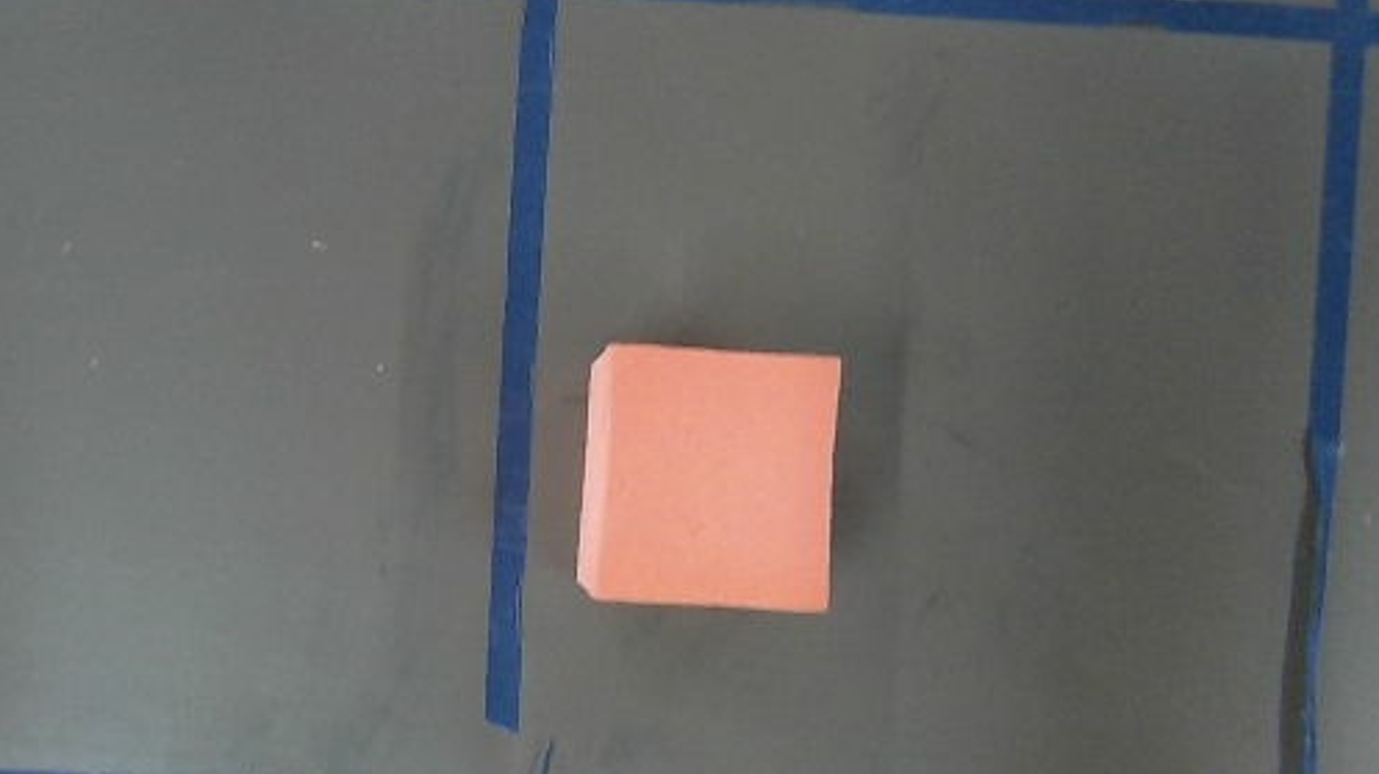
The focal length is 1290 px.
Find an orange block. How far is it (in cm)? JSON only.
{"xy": [708, 473], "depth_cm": 31.6}
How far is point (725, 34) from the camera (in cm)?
36.9
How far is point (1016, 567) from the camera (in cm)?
37.9
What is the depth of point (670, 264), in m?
0.373
